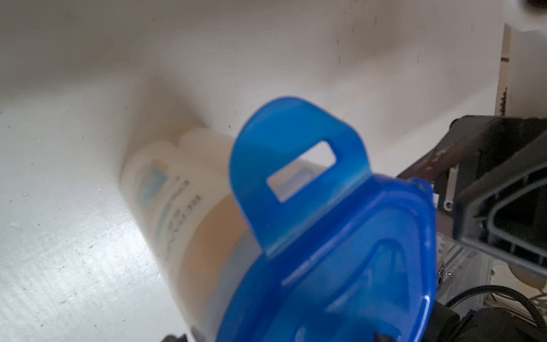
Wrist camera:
Taking depth into account, what's the distance between point (x=217, y=50) and point (x=68, y=147)? Round it. Tell me briefly.
Estimated: 0.10 metres.

Taking depth into account, what's the distance between point (x=444, y=327) and point (x=398, y=187)? Round it. Tell me briefly.
Estimated: 0.36 metres.

Taking depth into account, what's the distance between point (x=71, y=123) and point (x=235, y=45)? Round it. Tell me briefly.
Estimated: 0.10 metres.

Of point (x=160, y=30) and point (x=398, y=187), which has the smaller depth? Answer in a sentence.
Point (x=398, y=187) is closer to the camera.

What depth does the camera see point (x=71, y=123) at? Round it. Tell me briefly.
Roughly 0.16 metres from the viewpoint.

